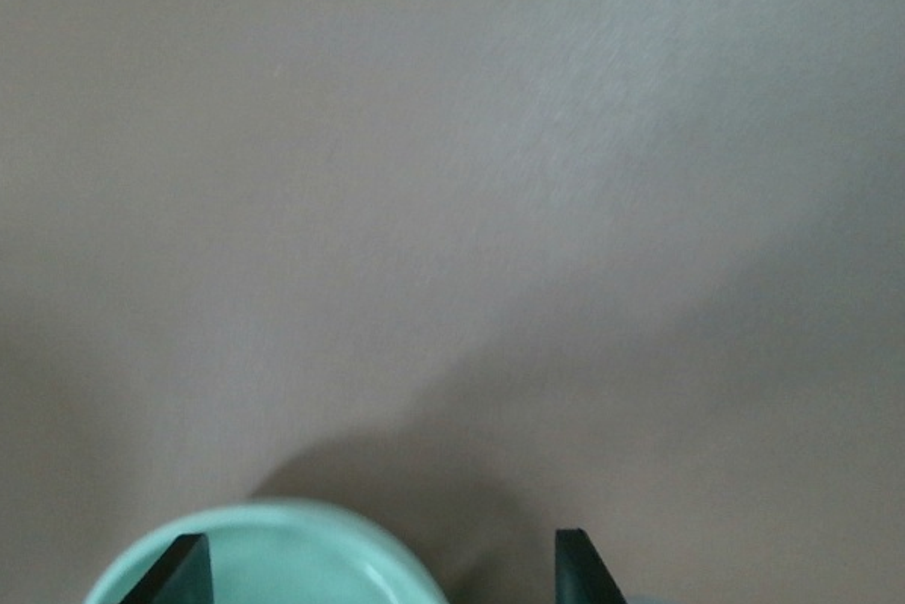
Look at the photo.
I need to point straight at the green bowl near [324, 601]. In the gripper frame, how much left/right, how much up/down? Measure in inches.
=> Left: 1.0 in; down: 1.8 in
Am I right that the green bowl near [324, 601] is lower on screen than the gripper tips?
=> Yes
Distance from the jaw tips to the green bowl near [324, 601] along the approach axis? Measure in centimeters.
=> ~4.3 cm
